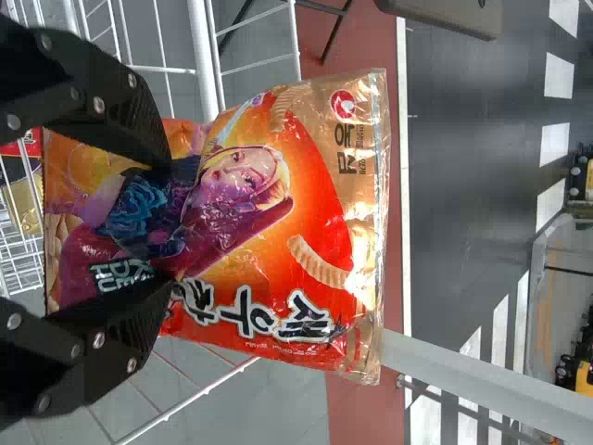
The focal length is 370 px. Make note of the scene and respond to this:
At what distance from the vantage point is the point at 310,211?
0.566ft

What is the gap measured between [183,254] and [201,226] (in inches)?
0.61

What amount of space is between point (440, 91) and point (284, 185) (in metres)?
2.736

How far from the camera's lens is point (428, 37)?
2359 millimetres

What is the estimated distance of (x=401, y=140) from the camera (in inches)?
89.95

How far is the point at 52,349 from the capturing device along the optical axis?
0.100m

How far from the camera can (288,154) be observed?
17.2cm

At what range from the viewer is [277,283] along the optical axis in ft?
0.556

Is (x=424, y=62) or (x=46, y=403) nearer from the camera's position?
(x=46, y=403)

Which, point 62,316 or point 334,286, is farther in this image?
point 334,286

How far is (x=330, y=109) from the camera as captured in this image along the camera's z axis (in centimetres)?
17.6

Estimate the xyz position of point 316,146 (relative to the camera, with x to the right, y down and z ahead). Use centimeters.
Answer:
(0.7, -3.5, 17.4)

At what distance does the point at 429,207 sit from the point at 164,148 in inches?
106.58

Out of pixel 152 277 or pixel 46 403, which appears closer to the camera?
pixel 46 403

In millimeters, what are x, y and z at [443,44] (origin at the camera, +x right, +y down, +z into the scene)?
(985, -1215, 2502)

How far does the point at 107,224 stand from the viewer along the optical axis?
0.173 metres

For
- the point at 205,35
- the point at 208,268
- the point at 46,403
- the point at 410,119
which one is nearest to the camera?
the point at 46,403

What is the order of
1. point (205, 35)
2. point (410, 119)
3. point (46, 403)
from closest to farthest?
point (46, 403)
point (205, 35)
point (410, 119)

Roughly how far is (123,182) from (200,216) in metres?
0.045

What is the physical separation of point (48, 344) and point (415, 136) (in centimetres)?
252.4

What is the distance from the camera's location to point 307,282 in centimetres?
17.1

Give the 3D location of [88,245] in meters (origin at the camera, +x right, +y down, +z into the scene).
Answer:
(-0.104, 0.012, 0.177)
